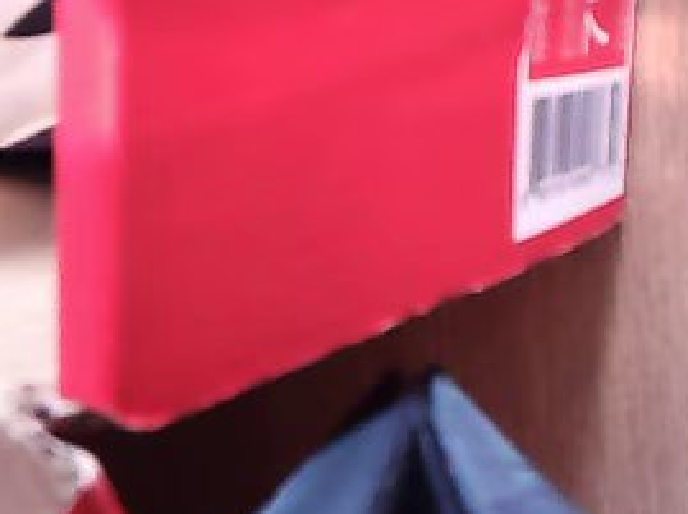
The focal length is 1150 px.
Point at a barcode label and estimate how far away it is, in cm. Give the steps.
Position in the image: (571, 118)
Opposite edges: (567, 221), (575, 75)
Size in the image = √((575 − 567)² + (221 − 75)²) = 146 px
Real size ≈ 1.9 cm
Distance from the camera = focal length × real size / size in the image = 1150 × 1.9 / 146 = 15.0 cm
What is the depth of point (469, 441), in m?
0.11
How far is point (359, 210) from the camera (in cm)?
10.5
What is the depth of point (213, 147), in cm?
8.7
